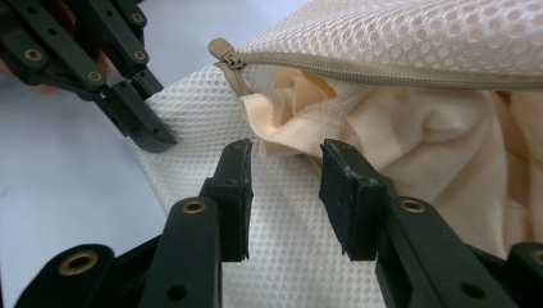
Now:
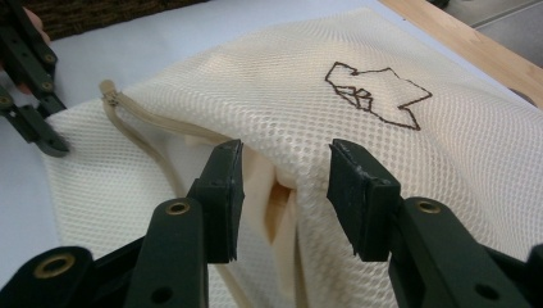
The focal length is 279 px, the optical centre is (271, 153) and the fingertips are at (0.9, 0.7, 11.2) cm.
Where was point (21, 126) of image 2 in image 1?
[116, 113]
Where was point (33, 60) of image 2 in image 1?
[120, 22]
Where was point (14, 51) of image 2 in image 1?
[98, 10]
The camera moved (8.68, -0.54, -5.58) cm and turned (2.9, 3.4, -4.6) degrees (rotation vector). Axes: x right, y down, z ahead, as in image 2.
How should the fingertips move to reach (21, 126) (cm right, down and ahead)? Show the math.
In image 1: (116, 113)
Lens distortion: small
Corrected for the turn = (116, 113) rotated by (-2.9, -3.4, 4.6) degrees = (98, 113)
Shift in x = 98 - 21 = 77 px
Pixels from centre = 98 - 271 = -173 px
Depth = (focal length · move right - pixels from centre · move ahead) / shift = (279 · 8.68 - (-173) · (-5.58)) / 77 = (2421.72 - 965.34) / 77 = 1456.38 / 77 = 18.9 cm
Right of the camera ≈ -17.1 cm
Down from the camera ≈ -1.9 cm
Offset = (right, down, depth) - fingertips = (-17.1, -1.9, 18.9) - (0.9, 0.7, 11.2) = (-18.0, -2.6, 7.7) cm
Between the fingers? no
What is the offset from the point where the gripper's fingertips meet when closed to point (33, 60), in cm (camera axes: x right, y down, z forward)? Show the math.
In image 1: (120, 22)
Lens distortion: small
Corrected for the turn = (120, 22) rotated by (-2.9, -3.4, 4.6) degrees = (113, 22)
Shift in x = 113 - 33 = 80 px
Pixels from centre = 113 - 271 = -158 px
Depth = (focal length · move right - pixels from centre · move ahead) / shift = (279 · 8.68 - (-158) · (-5.58)) / 80 = (2421.72 - 881.64) / 80 = 1540.08 / 80 = 19.3 cm
Right of the camera = (x - centre x) · depth / focal length = (33 - 271) · 19.3 / 279 = -16.5 cm
Down from the camera = (y - centre y) · depth / focal length = (60 - 153) · 19.3 / 279 = -6.4 cm
Offset = (right, down, depth) - fingertips = (-16.5, -6.4, 19.3) - (0.9, 0.7, 11.2) = (-17.4, -7.1, 8.1) cm
Between the fingers? no
